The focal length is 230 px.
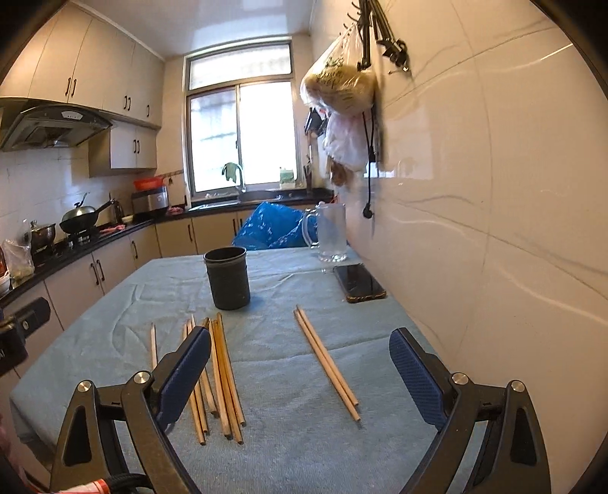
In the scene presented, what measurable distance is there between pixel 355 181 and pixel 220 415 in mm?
1039

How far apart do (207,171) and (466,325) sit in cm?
244.2

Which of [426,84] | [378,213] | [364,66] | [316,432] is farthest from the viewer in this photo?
[378,213]

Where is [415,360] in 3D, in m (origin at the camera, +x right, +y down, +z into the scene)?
(0.047, 0.040, 0.081)

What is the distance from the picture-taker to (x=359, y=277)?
19.82 inches

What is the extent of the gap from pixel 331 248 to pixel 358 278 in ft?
0.50

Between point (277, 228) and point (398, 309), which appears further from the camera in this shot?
point (277, 228)

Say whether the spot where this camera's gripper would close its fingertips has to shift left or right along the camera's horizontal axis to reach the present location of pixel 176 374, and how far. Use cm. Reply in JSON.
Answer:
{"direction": "left", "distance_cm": 4.8}

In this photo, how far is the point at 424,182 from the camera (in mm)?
455

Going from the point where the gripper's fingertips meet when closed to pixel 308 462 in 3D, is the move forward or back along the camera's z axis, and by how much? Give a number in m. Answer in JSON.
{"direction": "forward", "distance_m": 0.024}

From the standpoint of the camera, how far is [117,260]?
1.16 metres

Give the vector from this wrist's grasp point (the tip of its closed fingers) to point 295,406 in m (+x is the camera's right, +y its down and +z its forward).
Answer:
(-0.005, 0.118, 0.091)

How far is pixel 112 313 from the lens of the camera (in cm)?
39.3

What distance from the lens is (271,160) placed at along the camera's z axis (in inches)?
83.28

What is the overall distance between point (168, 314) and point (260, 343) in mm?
213

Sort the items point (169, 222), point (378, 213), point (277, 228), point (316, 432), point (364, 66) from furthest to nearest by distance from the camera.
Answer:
point (169, 222) > point (277, 228) > point (378, 213) > point (364, 66) > point (316, 432)

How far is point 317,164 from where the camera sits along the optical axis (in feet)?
6.26

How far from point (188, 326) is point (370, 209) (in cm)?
74.4

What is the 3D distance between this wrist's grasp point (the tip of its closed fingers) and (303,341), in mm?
215

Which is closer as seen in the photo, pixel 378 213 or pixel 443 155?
pixel 443 155

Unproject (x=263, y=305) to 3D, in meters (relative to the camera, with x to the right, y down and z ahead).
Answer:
(-0.069, 0.080, 0.435)

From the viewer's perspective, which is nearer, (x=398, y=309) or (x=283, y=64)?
(x=398, y=309)

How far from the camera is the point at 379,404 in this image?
211 mm

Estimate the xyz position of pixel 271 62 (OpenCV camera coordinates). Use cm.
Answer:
(-29.1, -210.3, 177.3)

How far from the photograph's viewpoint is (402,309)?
1.275 ft

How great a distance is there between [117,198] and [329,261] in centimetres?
214.3

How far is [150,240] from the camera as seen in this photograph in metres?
1.57
